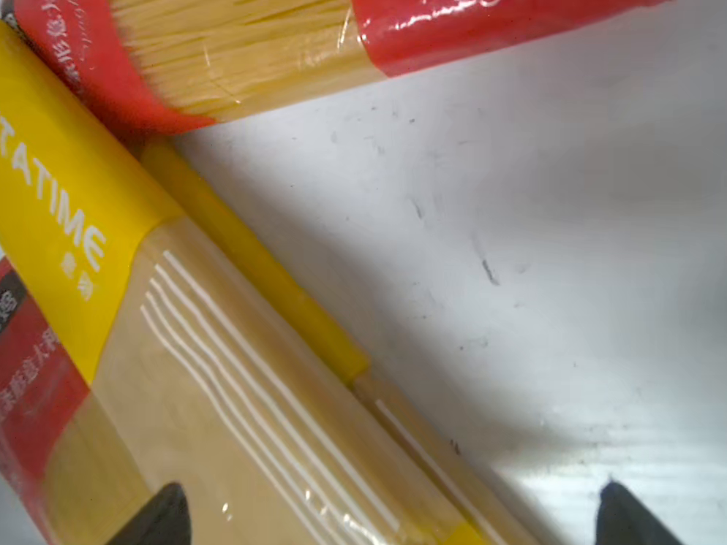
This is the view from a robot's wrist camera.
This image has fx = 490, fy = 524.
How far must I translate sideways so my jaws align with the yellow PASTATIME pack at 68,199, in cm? Left: 12.3 cm
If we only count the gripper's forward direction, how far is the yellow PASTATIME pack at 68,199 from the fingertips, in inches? 4.5 in
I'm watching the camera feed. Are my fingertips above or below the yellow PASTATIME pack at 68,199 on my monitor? Below
